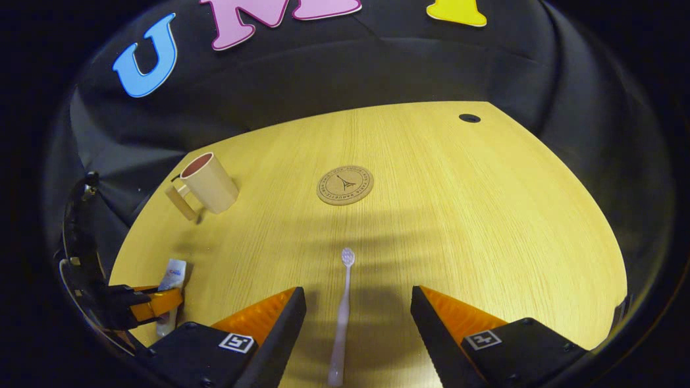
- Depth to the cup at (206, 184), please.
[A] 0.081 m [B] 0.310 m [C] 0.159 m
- [B] 0.310 m
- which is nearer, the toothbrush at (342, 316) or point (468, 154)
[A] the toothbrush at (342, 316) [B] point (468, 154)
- [A] the toothbrush at (342, 316)
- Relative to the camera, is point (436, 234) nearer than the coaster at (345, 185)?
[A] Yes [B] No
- [A] Yes
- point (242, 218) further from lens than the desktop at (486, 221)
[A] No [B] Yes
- [B] Yes
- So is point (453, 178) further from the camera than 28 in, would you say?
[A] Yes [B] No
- [B] No
